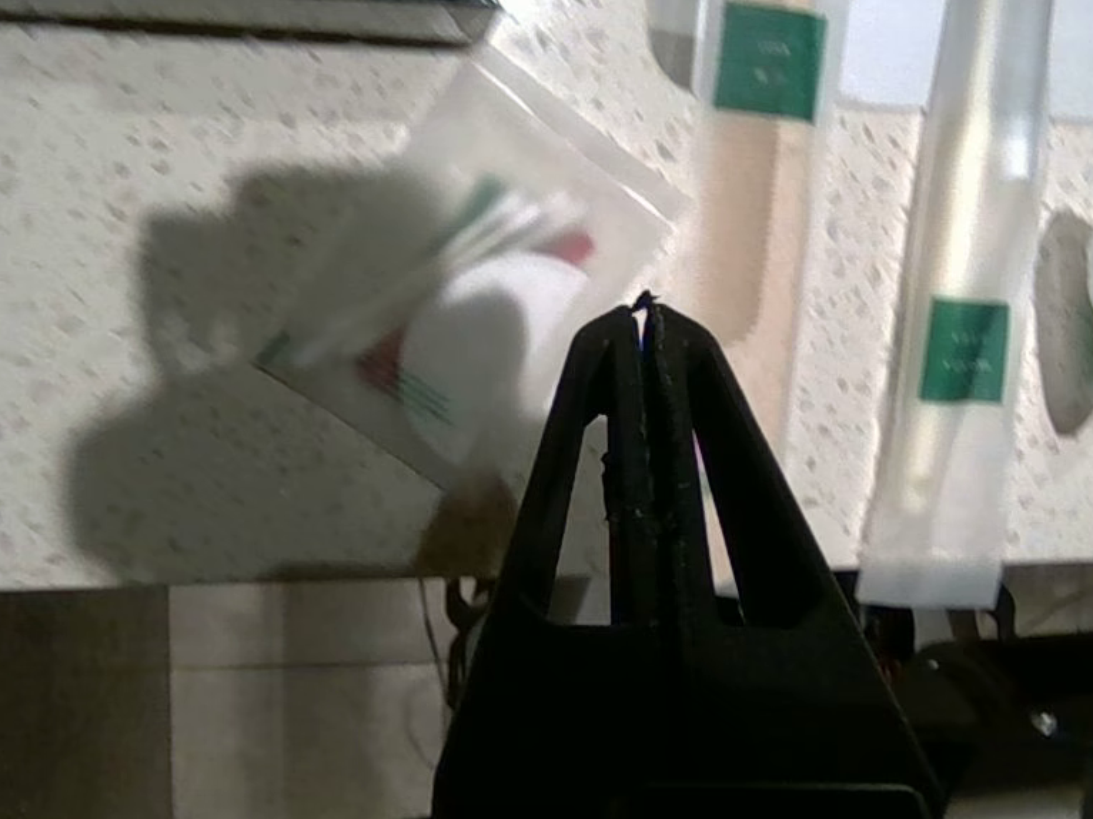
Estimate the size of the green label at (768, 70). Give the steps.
Real size ≈ 2.8 cm
Edge pixels: (762, 113), (777, 7)
Apparent size = √((777 - 762)² + (113 - 7)²) = 107 px
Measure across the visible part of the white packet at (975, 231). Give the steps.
Real size ≈ 3.4 cm
Edge pixels: (911, 224), (1036, 239)
Apparent size = √((1036 - 911)² + (239 - 224)²) = 126 px
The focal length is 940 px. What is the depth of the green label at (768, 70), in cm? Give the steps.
Distance = focal length · real size / apparent size = 940 · 2.8 / 107 = 24.6 cm
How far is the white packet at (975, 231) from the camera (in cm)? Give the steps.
Distance = focal length · real size / apparent size = 940 · 3.4 / 126 = 25.4 cm
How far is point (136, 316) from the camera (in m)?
0.227
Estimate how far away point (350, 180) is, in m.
0.232
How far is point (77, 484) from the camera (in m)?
0.229
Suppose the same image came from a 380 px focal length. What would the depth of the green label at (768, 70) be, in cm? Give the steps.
Distance = focal length · real size / apparent size = 380 · 2.8 / 107 = 9.9 cm
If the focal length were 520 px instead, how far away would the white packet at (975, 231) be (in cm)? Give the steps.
Distance = focal length · real size / apparent size = 520 · 3.4 / 126 = 14.0 cm
